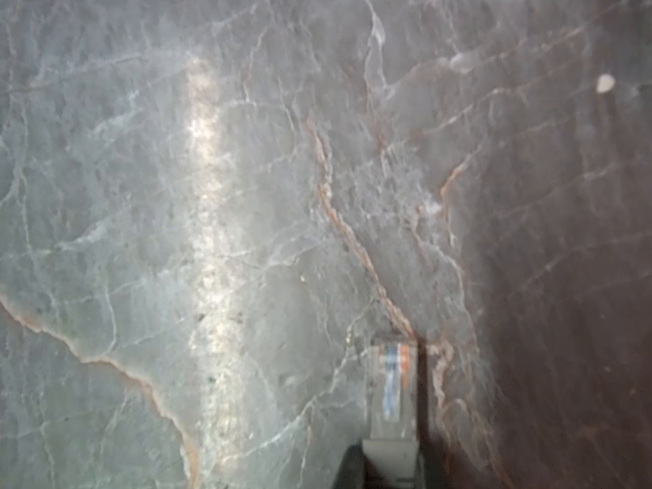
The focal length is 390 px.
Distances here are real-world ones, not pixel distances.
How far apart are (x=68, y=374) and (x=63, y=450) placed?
18 mm

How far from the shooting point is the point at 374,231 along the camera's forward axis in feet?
0.32

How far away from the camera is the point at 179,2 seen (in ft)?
0.34

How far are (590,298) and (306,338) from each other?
7.3 cm

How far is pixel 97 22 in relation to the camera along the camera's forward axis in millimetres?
107

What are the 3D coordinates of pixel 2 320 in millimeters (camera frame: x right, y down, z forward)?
(-78, 18, 108)

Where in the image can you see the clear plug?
(390,386)

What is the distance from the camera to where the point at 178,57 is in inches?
4.11

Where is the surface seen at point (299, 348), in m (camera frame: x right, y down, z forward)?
(-0.006, 0.025, 0.100)

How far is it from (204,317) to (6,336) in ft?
0.16

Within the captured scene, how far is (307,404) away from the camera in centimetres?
9.9

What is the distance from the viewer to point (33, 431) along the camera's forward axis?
0.11m

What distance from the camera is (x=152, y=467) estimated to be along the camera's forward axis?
0.10 m

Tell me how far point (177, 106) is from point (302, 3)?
4.0cm

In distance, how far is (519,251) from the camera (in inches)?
3.67
